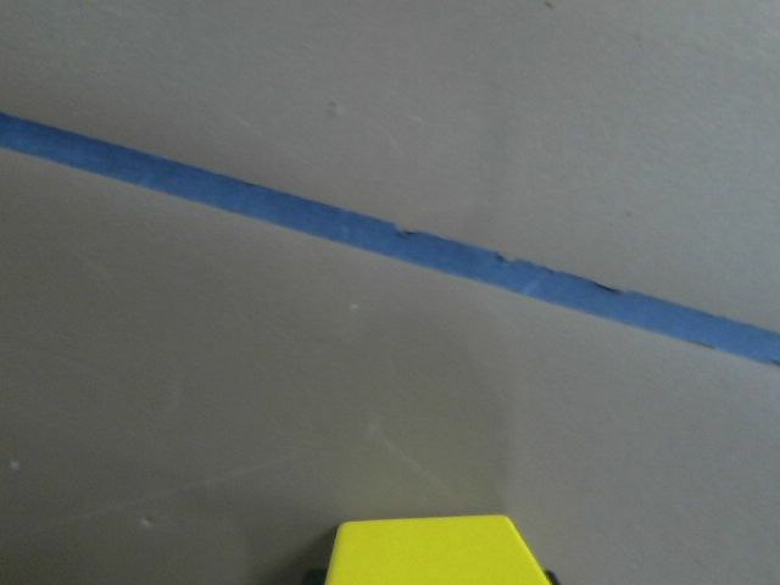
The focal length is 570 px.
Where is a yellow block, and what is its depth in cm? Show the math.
Position in the image: (458, 549)
Endpoints: (334, 550), (528, 550)
Apparent size = 528 - 334 = 194 px
True size ≈ 4.8 cm
Distance = focal length * true size / apparent size = 570 * 4.8 / 194 = 14.1 cm
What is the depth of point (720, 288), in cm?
16.6
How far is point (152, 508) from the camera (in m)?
0.161
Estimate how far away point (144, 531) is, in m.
0.160
